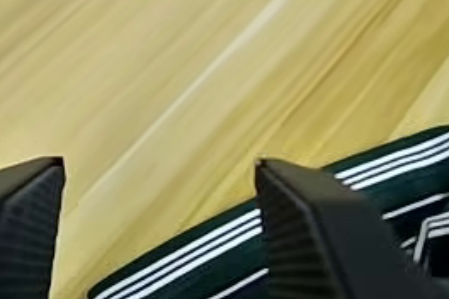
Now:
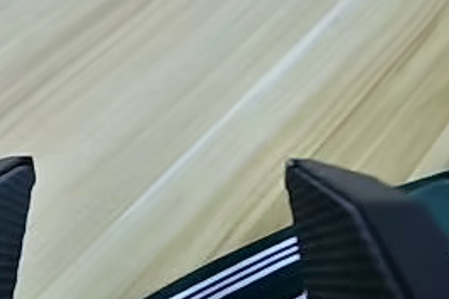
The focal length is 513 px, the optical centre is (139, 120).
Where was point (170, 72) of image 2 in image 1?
[144, 31]
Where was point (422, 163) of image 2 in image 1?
[405, 119]
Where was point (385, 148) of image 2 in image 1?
[367, 104]
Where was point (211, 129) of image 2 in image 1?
[186, 92]
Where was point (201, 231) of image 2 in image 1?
[174, 199]
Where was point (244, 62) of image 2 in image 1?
[221, 18]
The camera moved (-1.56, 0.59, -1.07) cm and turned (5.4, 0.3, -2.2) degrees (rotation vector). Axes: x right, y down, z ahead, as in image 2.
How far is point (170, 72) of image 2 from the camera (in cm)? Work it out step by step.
Match in image 1: (144, 31)
Lens distortion: small
With the camera's turn undone = (144, 31) rotated by (-5.4, -0.3, 2.2) degrees = (144, 80)
Shift in x = 144 − 170 = -26 px
Pixels from centre = 144 − 139 = 5 px
Depth = (focal length × move right − pixels from centre × move ahead) / shift = (513 × (-1.56) − 5 × (-1.07)) / (-26) = (-800.28 − (-5.35)) / (-26) = -794.93 / (-26) = 30.6 cm
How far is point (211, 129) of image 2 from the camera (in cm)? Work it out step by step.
Match in image 1: (186, 92)
Lens distortion: small
With the camera's turn undone = (186, 92) rotated by (-5.4, -0.3, 2.2) degrees = (183, 142)
Shift in x = 183 − 211 = -28 px
Pixels from centre = 183 − 139 = 44 px
Depth = (focal length × move right − pixels from centre × move ahead) / shift = (513 × (-1.56) − 44 × (-1.07)) / (-28) = (-800.28 − (-47.08)) / (-28) = -753.2 / (-28) = 26.9 cm
